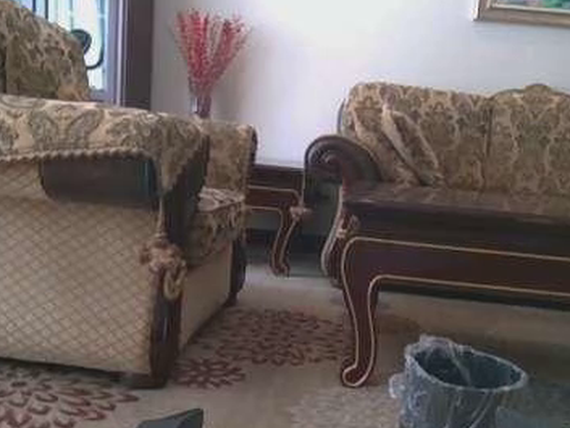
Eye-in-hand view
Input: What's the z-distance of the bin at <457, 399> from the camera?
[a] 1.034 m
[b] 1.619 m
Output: a
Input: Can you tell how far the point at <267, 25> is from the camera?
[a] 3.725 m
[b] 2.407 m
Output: a
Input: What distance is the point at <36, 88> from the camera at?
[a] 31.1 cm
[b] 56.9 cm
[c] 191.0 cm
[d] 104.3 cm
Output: c
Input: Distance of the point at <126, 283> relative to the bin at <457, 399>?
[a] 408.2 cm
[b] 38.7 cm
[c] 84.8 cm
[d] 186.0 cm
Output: c
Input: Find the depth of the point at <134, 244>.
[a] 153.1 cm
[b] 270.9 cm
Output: a
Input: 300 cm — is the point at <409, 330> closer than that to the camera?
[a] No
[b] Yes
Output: b
